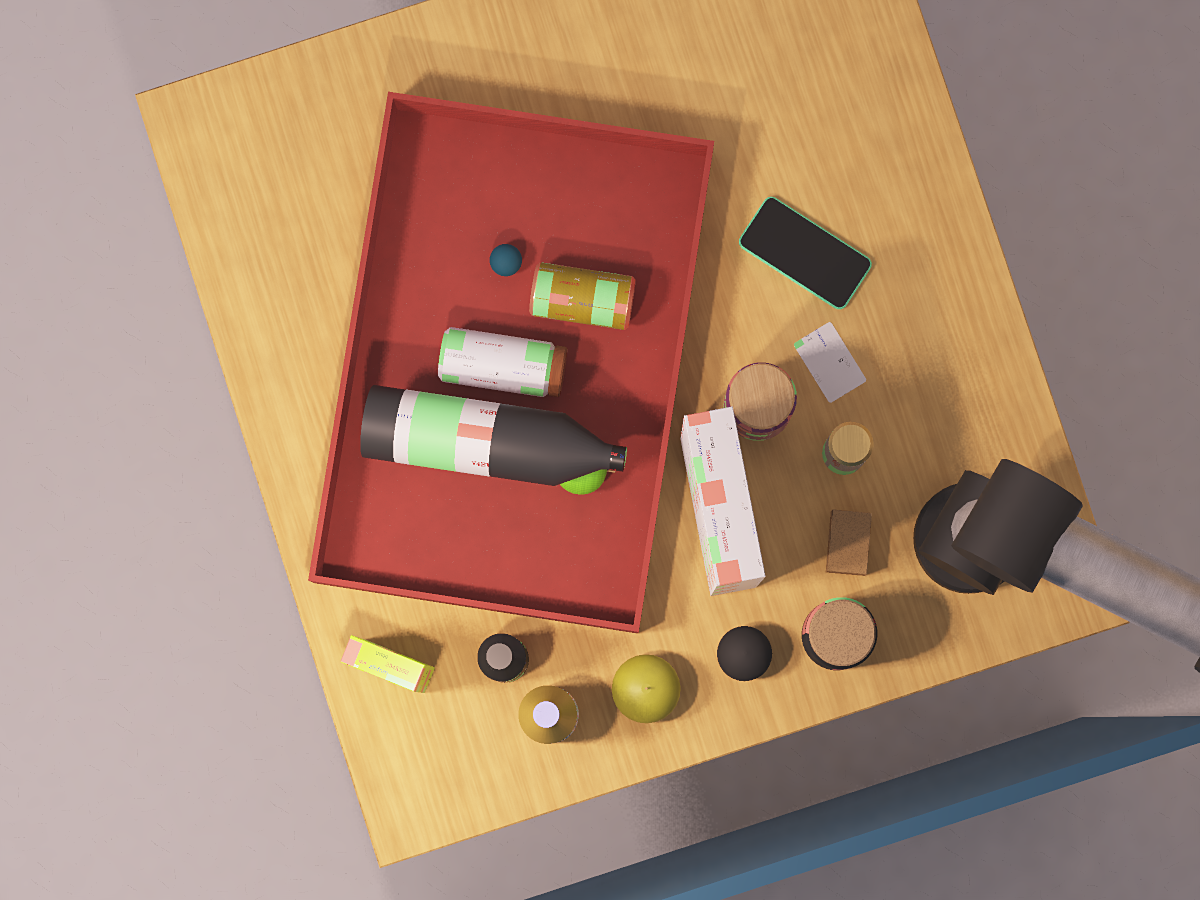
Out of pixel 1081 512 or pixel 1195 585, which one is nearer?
pixel 1195 585

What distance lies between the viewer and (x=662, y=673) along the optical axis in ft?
12.14

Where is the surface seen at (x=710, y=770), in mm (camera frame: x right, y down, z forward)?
(161, 466, 4508)

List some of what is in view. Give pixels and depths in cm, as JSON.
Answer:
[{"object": "bottle", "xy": [481, 438], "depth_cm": 365.3}]

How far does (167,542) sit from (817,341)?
3.935 feet

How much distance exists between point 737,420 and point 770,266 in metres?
0.23

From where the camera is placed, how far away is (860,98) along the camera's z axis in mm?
3828

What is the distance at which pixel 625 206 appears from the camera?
3816 millimetres

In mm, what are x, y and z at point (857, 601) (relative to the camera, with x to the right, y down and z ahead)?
(305, 180, 3677)

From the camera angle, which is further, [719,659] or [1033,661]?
[1033,661]

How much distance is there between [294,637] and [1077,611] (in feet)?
4.20

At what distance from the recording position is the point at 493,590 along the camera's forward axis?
377.7 cm

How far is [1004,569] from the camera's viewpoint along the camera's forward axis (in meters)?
3.35

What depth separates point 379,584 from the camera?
3779mm

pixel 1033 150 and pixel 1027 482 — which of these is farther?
pixel 1033 150

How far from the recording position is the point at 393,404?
3.67m

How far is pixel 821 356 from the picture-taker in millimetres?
3800

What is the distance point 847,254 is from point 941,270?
0.386 feet
